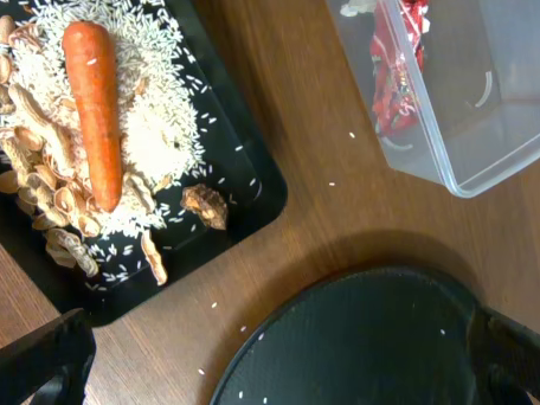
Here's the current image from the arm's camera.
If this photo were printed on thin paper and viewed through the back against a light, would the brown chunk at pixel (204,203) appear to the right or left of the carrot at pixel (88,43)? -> Left.
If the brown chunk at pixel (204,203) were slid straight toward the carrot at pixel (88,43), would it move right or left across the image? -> Left.
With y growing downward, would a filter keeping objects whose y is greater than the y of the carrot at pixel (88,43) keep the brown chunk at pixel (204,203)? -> Yes.
